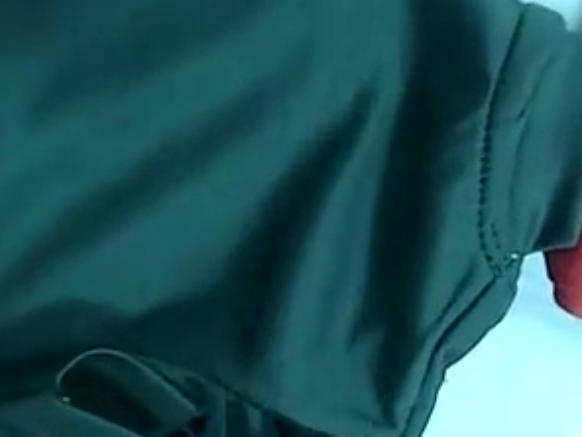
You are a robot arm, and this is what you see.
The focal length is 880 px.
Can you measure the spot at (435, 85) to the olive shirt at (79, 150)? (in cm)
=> 8.4 cm
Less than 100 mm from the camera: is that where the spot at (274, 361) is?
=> no
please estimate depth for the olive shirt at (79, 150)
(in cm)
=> 21.2 cm
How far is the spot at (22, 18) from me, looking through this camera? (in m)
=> 0.207 m
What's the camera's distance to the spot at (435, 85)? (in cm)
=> 20.3 cm
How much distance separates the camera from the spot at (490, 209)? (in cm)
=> 20.1 cm
